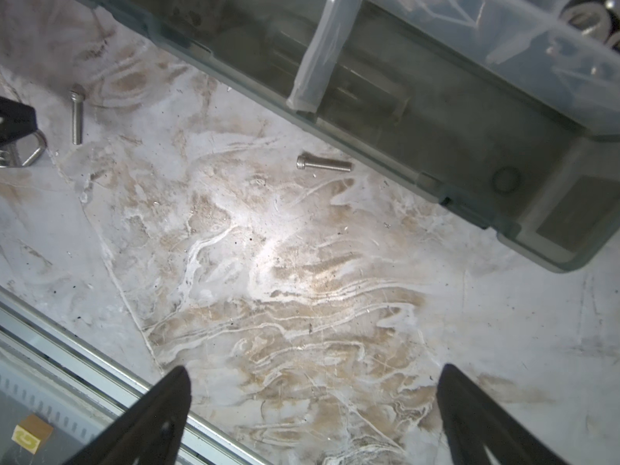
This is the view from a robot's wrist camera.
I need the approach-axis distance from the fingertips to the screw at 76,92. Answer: 5.9 inches
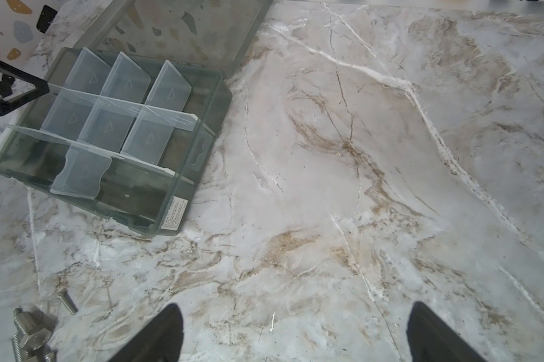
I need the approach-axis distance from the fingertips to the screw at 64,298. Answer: 6.4 inches
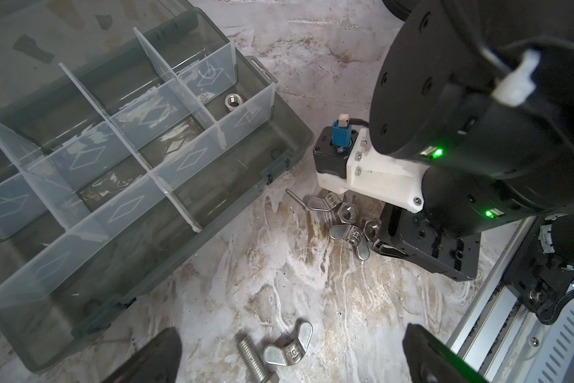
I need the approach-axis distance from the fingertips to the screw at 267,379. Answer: 2.5 inches
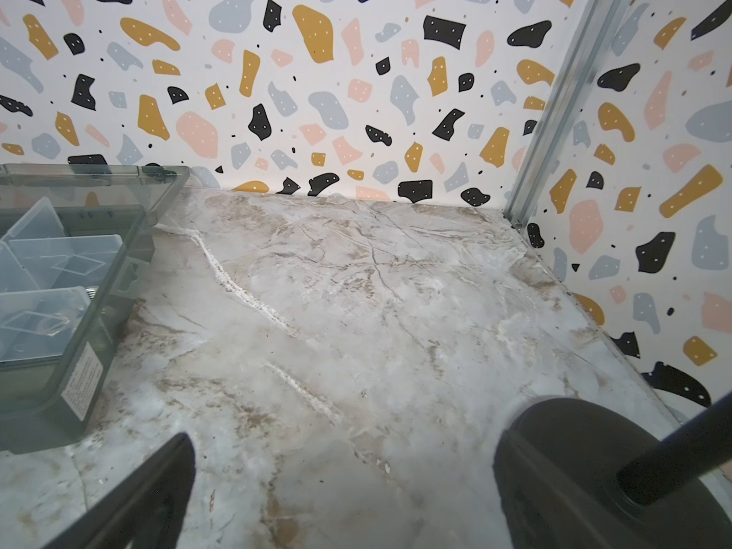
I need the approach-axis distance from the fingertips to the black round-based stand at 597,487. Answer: 1.6 inches
